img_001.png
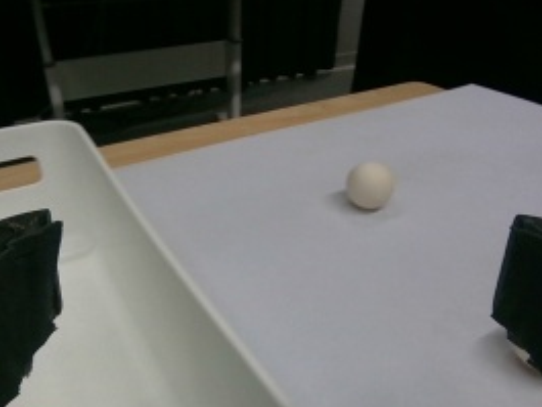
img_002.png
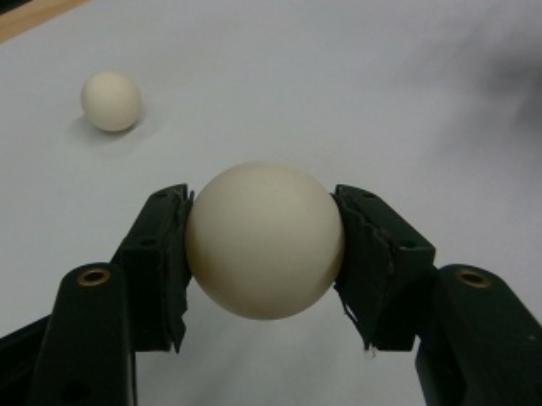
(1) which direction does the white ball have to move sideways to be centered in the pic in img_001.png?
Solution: left
